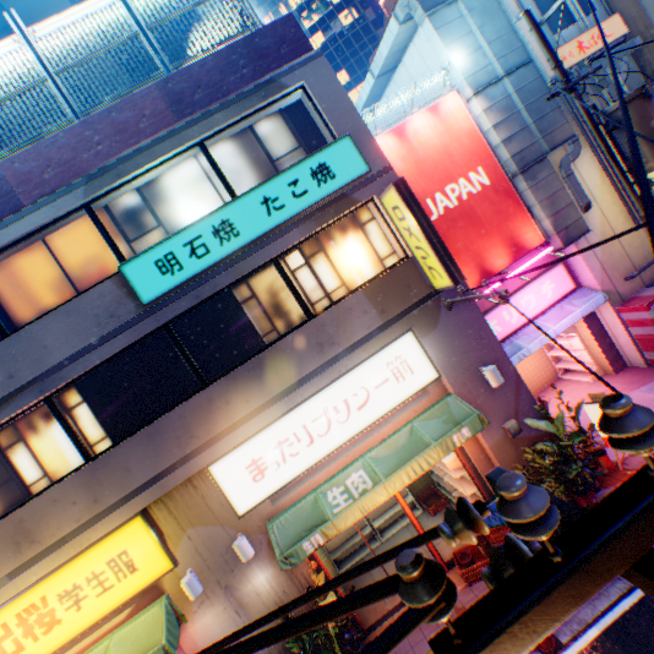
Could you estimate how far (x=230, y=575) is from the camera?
27.8 feet

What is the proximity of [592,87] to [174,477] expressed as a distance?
52.1 feet

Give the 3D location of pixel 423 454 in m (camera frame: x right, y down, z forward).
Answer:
(1.98, 2.66, 8.27)

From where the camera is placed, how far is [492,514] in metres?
8.67

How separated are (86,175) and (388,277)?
22.4 ft

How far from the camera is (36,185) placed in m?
7.68

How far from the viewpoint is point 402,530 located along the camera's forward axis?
38.3ft

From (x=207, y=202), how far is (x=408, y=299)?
16.9ft

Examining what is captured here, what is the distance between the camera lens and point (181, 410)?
26.6 ft

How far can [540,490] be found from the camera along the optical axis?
3.05 ft

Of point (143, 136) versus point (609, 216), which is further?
point (609, 216)

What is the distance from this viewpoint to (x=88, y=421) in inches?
329

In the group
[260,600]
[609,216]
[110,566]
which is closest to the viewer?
[110,566]

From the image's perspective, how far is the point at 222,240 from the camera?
8.28m

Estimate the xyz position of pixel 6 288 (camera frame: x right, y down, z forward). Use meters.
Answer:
(-6.88, -0.83, 8.11)

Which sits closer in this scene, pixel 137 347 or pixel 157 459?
pixel 157 459

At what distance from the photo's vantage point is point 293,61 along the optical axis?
8699mm

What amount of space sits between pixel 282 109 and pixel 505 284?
8.08m

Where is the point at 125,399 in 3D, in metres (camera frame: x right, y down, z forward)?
(-4.48, 1.61, 8.53)

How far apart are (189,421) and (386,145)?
8704 mm

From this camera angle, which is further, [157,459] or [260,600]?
[260,600]

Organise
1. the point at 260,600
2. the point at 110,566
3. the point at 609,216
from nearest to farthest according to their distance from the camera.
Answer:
the point at 110,566
the point at 260,600
the point at 609,216

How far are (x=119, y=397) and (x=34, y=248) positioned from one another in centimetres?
372
